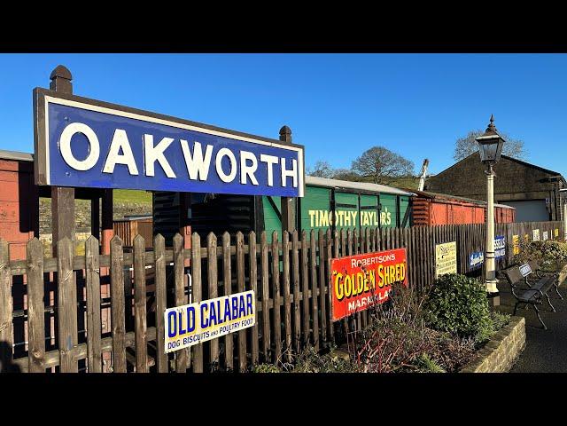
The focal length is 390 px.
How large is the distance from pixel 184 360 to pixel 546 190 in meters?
37.6

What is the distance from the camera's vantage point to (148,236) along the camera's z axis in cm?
1606

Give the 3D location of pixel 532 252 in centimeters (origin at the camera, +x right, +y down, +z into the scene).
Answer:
(941, 149, 1479)

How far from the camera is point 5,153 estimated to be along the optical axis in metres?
5.13

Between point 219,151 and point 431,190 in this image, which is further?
point 431,190

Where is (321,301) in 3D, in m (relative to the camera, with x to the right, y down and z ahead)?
(0.49, 1.15, 5.09)

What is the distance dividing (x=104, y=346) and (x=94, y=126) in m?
1.73

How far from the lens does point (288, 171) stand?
5262mm

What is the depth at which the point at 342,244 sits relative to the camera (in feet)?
17.9

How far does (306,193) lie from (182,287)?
4.90 meters

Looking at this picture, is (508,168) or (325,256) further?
(508,168)

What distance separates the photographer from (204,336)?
3604mm

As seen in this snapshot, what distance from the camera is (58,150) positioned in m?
2.93

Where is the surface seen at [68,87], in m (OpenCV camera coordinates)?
(-1.68, -0.98, 3.06)

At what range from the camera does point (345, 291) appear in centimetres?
545

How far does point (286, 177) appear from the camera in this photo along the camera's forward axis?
17.1ft

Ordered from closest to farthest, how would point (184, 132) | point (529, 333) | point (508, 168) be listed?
1. point (184, 132)
2. point (529, 333)
3. point (508, 168)

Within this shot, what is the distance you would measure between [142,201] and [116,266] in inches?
1486

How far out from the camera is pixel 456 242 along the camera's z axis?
954 cm

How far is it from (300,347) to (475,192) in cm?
3851

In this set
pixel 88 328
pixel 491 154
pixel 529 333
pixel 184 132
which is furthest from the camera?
pixel 491 154

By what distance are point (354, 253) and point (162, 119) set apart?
333 cm

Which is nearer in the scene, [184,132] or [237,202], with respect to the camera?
[184,132]
